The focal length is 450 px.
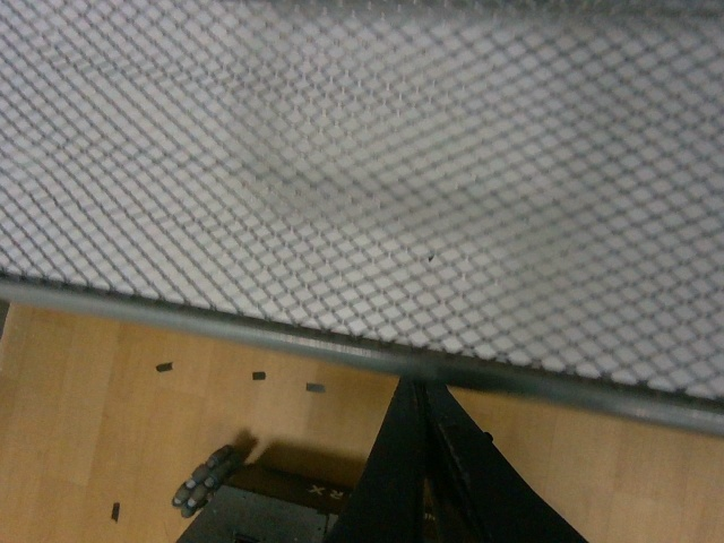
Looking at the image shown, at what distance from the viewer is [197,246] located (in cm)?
9.6

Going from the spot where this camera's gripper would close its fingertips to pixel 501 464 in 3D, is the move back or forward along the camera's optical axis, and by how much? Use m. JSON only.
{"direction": "back", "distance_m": 0.032}

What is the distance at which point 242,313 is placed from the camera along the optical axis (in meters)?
0.092

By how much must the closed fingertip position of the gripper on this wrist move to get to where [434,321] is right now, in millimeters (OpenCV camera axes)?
(6, -14, -12)

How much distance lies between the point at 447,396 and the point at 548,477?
0.812m

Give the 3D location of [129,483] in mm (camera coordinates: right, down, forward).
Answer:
(-463, 411, 886)

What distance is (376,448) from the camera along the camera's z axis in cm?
7.4

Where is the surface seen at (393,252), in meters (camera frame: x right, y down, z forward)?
(0.006, -0.005, 0.093)

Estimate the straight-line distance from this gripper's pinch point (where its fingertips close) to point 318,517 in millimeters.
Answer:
742

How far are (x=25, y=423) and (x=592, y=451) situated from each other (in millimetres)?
1100

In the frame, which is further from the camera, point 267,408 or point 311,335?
point 267,408

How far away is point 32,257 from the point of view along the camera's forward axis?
99mm

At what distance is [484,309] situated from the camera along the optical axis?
0.088 metres

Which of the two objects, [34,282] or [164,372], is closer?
[34,282]

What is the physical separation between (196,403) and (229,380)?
8.1 centimetres

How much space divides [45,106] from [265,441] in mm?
832

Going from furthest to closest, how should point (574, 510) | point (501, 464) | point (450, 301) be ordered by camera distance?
point (574, 510), point (450, 301), point (501, 464)

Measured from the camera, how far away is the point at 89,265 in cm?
9.7

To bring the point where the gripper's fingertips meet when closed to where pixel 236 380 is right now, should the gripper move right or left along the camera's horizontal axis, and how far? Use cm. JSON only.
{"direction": "left", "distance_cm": 24.8}

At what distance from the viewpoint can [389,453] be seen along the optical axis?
7.3 cm

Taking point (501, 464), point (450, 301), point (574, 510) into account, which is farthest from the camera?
point (574, 510)

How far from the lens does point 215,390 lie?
86.4 centimetres

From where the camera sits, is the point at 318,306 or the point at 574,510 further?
the point at 574,510

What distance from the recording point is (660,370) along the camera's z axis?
0.272 feet

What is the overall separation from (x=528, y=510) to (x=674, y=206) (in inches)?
2.60

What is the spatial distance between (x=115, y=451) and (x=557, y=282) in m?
1.023

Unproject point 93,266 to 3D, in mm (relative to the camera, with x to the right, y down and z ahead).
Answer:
(-58, -2, 97)
